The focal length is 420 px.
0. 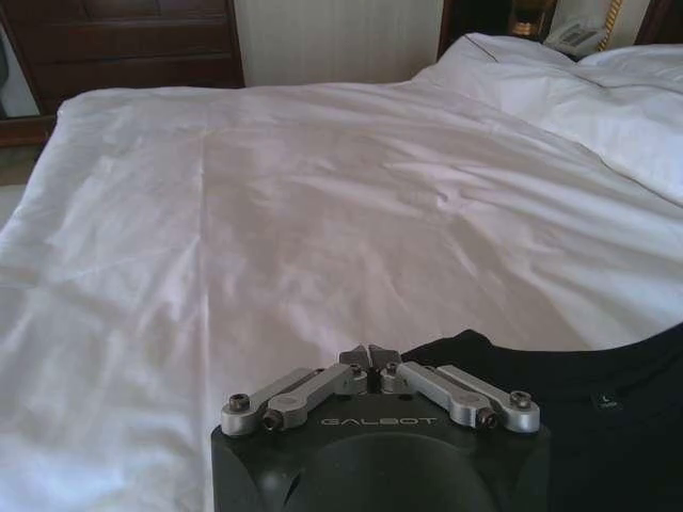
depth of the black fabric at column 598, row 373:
0.37 m.
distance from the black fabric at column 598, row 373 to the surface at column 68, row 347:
0.51 m.
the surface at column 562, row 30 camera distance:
1.82 m.
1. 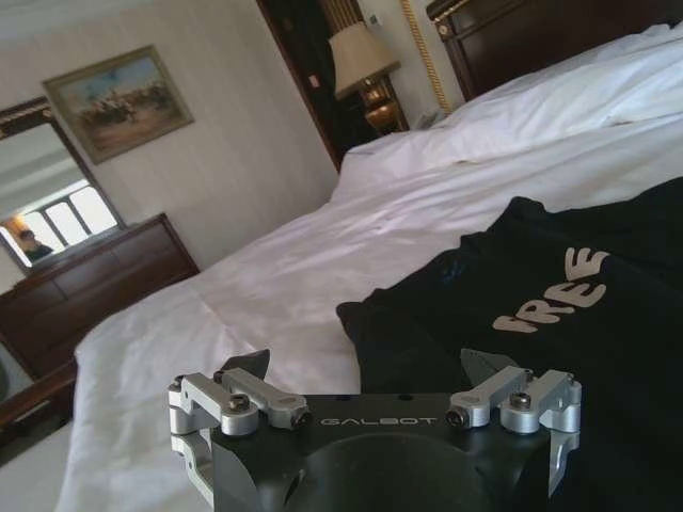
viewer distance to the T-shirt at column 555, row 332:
0.36 m.
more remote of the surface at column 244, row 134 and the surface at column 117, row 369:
The surface at column 244, row 134.
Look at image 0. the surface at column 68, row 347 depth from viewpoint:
0.42 m.
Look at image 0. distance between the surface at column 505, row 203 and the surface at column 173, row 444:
0.55 m.
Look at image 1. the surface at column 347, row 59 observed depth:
2.41 m.
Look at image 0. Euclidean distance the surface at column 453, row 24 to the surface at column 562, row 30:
1.40 m.
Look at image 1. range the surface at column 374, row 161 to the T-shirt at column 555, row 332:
1.16 m.
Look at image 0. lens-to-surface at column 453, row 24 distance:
3.02 m.
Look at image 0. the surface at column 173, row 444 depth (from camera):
0.32 m.
